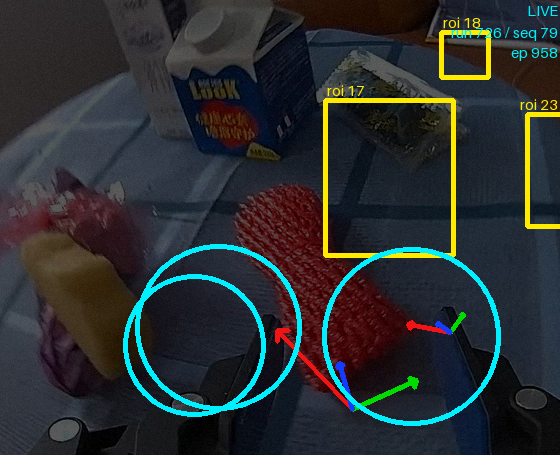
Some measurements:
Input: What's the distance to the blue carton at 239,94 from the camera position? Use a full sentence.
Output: The image puts the blue carton at 239,94 at a depth of 0.256 meters.
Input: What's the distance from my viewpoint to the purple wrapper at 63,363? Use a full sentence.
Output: The camera is separated from the purple wrapper at 63,363 by 0.179 meters.
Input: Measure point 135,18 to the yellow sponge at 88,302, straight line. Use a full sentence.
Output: Between point 135,18 and the yellow sponge at 88,302, the distance is 0.201 meters.
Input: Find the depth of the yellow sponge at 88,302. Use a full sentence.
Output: Measured from the camera, the yellow sponge at 88,302 is 0.169 meters away.
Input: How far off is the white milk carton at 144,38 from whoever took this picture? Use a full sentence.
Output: The white milk carton at 144,38 appears at a camera distance of 0.274 meters.
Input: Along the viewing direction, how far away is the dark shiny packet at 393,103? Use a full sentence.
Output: From where the picture was taken, the dark shiny packet at 393,103 is about 0.262 meters away.
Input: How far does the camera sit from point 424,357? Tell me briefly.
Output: The distance between the lens and point 424,357 is 0.159 meters.
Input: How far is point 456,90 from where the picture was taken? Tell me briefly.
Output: Measured from the camera, point 456,90 is 0.279 meters away.
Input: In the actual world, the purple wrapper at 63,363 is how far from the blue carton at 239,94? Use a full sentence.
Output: The real-world distance between the purple wrapper at 63,363 and the blue carton at 239,94 is approximately 0.184 meters.
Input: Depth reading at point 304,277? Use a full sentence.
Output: Relative to the camera, point 304,277 sits at a depth of 0.177 meters.
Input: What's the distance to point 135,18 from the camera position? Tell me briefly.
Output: The camera sees point 135,18 at a depth of 0.264 meters.
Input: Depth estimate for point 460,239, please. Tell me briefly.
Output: The depth of point 460,239 is 0.192 meters.
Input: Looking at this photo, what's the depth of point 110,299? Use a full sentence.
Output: From the viewpoint of this photo, point 110,299 is 0.174 meters away.
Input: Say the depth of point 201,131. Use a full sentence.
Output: From the viewpoint of this photo, point 201,131 is 0.297 meters away.
